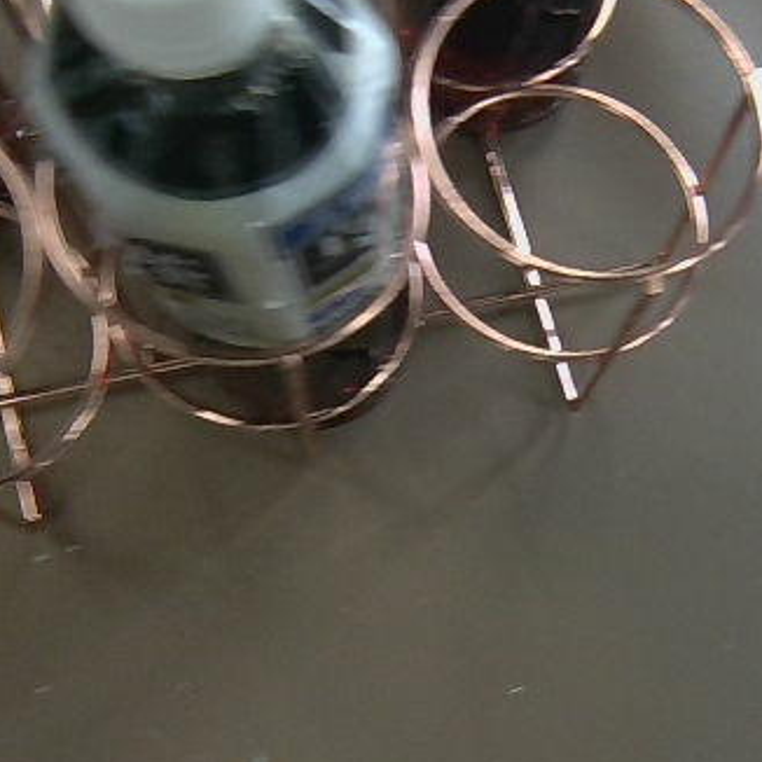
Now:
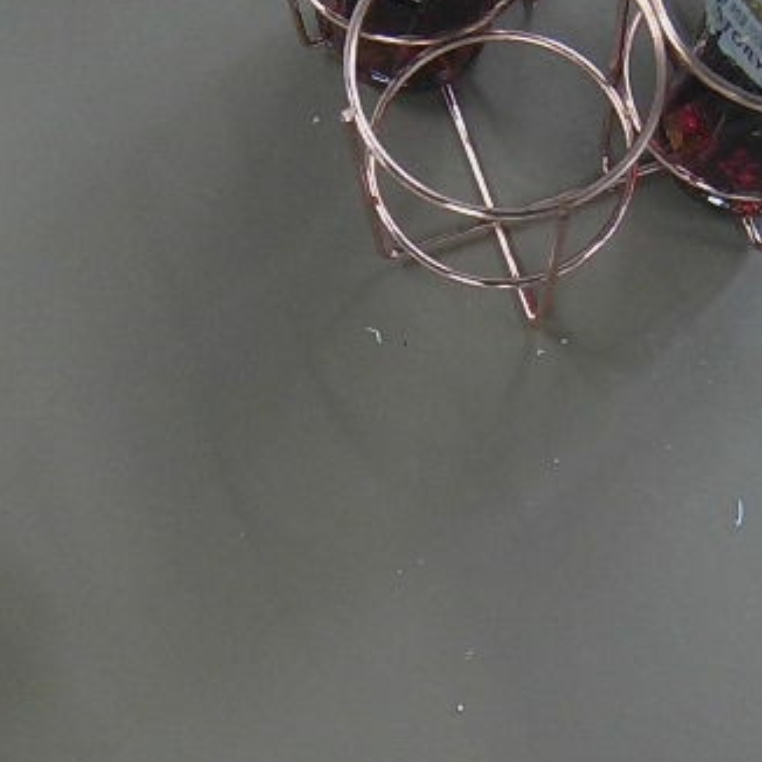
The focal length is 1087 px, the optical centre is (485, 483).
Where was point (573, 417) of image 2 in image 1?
[70, 639]
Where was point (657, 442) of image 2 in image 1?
[167, 678]
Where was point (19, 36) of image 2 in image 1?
out of view
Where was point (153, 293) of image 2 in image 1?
out of view
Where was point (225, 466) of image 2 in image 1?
out of view
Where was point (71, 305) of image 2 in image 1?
out of view
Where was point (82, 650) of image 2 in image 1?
out of view
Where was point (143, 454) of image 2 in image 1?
out of view
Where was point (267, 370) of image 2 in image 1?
out of view
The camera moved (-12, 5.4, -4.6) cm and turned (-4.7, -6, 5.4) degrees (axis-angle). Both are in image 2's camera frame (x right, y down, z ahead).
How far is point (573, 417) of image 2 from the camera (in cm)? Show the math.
Same point in image 1: (70, 639)
Lens distortion: small
Corrected for the turn = (70, 639) rotated by (4.7, 6, -5.4) degrees = (210, 577)
Disparity in x = 210 − 573 = -363 px
Pixels from centre = 210 − 485 = -275 px
Depth = (focal length × move right − pixels from centre × move ahead) / disparity = (1087 × (-12) − (-275) × (-4.6)) / (-363) = (-13044 − 1265) / (-363) = -14309 / (-363) = 39.4 cm
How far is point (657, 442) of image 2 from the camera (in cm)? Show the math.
Same point in image 1: (167, 678)
Lens distortion: small
Corrected for the turn = (167, 678) rotated by (4.7, 6, -5.4) degrees = (305, 606)
Disparity in x = 305 − 657 = -352 px
Pixels from centre = 305 − 485 = -180 px
Depth = (focal length × move right − pixels from centre × move ahead) / disparity = (1087 × (-12) − (-180) × (-4.6)) / (-352) = (-13044 − 828) / (-352) = -13872 / (-352) = 39.4 cm
